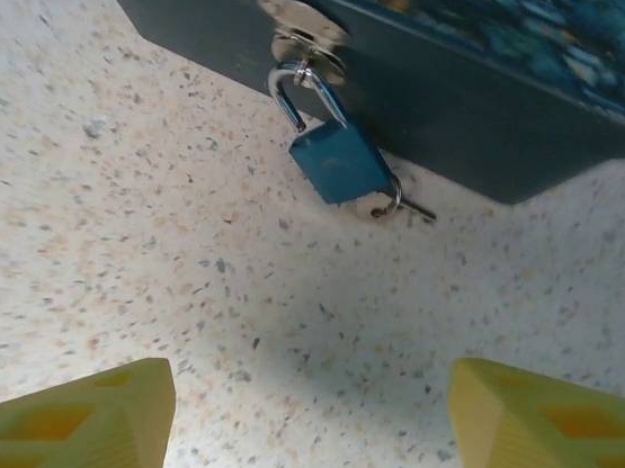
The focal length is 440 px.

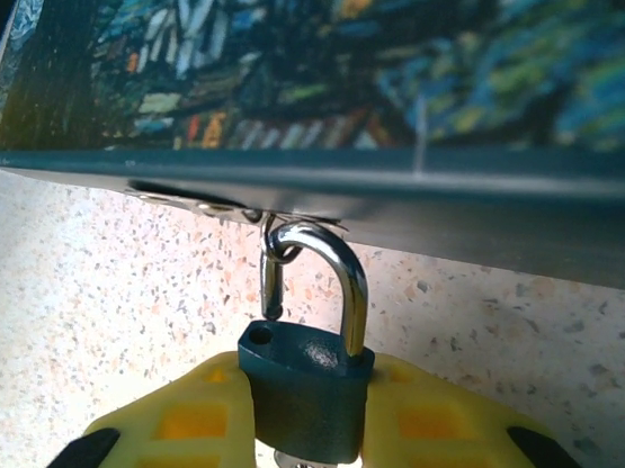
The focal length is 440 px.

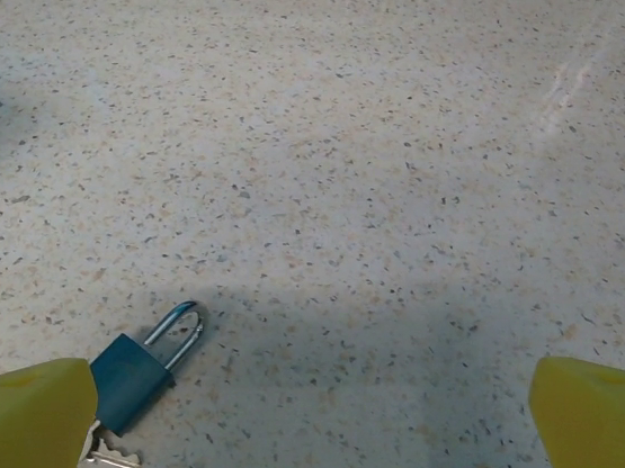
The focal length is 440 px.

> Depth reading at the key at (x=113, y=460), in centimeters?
Approx. 14.0 cm
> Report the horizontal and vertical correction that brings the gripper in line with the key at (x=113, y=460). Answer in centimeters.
6.3 cm left, 5.9 cm down
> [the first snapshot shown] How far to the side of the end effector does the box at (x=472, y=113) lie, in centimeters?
4.0 cm right
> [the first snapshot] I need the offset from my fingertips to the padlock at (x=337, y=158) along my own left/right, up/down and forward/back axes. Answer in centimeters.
0.8 cm right, 2.9 cm up, 6.2 cm forward
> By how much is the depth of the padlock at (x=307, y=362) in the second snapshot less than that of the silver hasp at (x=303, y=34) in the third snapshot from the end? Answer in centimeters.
3.2 cm
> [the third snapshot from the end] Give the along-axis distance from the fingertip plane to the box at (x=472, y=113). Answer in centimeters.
Approx. 4.2 cm
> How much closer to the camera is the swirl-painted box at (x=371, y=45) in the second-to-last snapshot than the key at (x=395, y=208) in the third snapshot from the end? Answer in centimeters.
11.7 cm
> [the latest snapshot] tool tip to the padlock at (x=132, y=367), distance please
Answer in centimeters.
Approx. 8.0 cm
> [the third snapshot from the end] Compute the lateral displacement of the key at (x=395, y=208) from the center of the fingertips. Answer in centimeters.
3.1 cm right
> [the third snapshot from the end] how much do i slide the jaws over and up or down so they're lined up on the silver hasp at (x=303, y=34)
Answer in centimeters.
0.2 cm left, 6.5 cm up
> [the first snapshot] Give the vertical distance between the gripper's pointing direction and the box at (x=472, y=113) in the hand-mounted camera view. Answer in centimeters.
4.7 cm up
